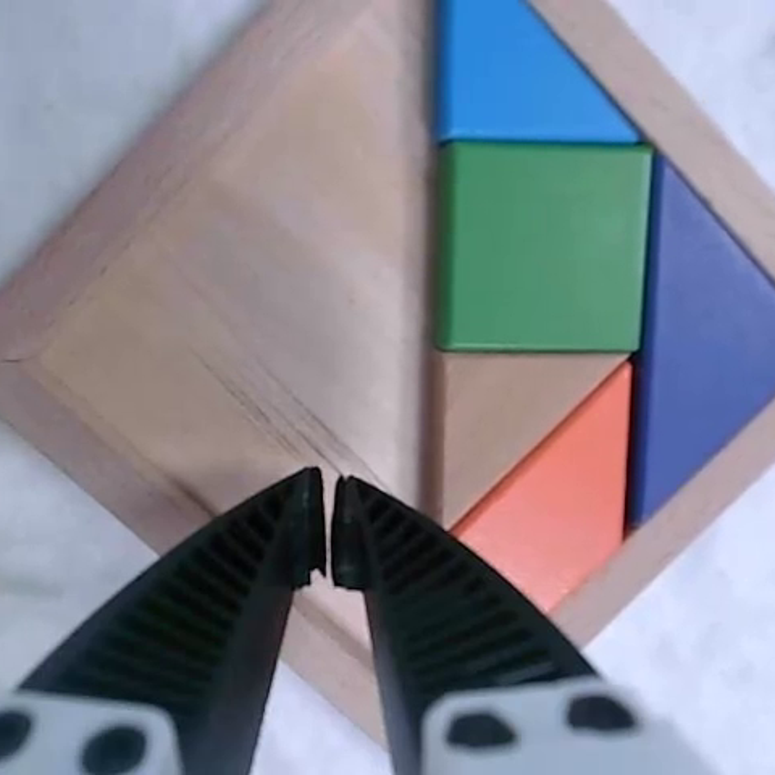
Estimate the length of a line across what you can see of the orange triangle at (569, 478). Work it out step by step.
Actual size ≈ 2.3 cm
Endpoints: (538, 446), (623, 534)
Size in pixels = √((623 − 538)² + (534 − 446)²) = 122 px
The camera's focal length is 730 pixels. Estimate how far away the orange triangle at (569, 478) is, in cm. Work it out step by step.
Distance from the camera = focal length × actual size ÷ size in pixels = 730 × 2.3 ÷ 122 = 13.8 cm
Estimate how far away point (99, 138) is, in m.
0.126
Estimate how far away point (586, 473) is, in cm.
13.1
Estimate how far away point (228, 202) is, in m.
0.127
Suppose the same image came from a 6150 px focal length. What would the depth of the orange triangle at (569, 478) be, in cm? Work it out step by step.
Distance from the camera = focal length × actual size ÷ size in pixels = 6150 × 2.3 ÷ 122 = 115.9 cm
